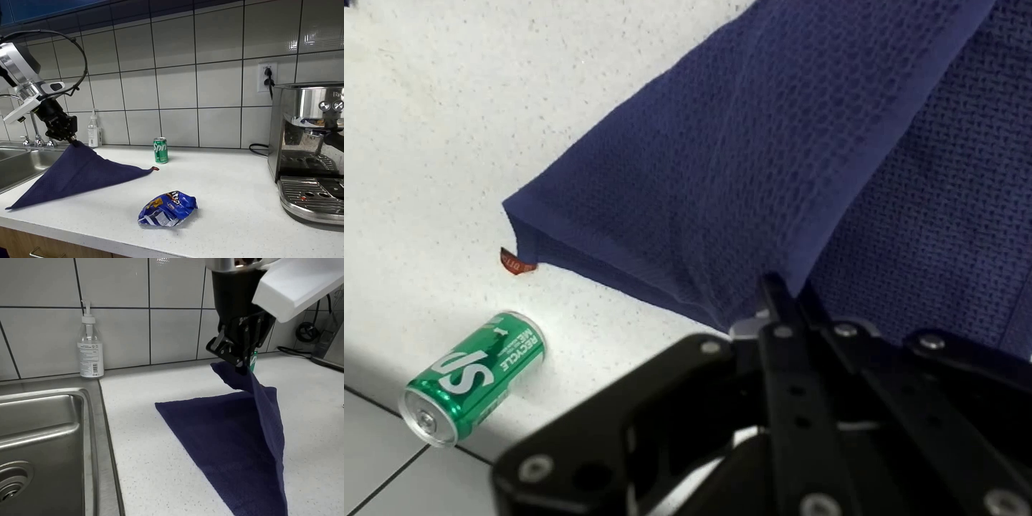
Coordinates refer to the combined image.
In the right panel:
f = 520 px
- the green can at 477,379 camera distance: 384 millimetres
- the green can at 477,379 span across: 55 millimetres
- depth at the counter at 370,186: 456 millimetres
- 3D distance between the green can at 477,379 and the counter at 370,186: 206 millimetres
